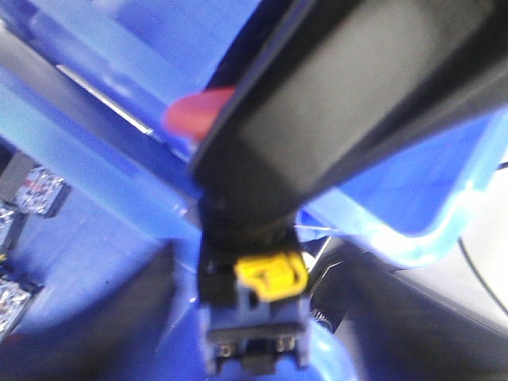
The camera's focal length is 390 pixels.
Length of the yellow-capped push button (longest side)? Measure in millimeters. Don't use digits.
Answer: twenty millimetres
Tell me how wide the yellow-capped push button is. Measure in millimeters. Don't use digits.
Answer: fourteen millimetres
